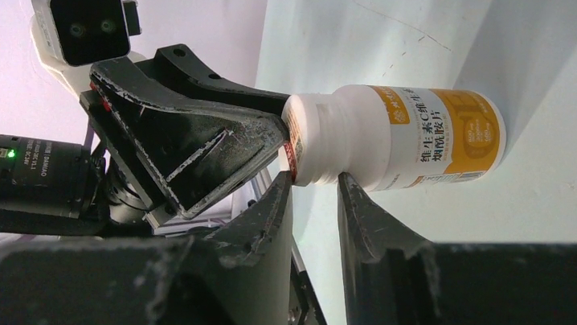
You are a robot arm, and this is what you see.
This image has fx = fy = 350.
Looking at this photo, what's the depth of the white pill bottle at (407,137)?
Estimated at 14.9 centimetres.
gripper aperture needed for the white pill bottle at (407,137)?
roughly 4.7 centimetres
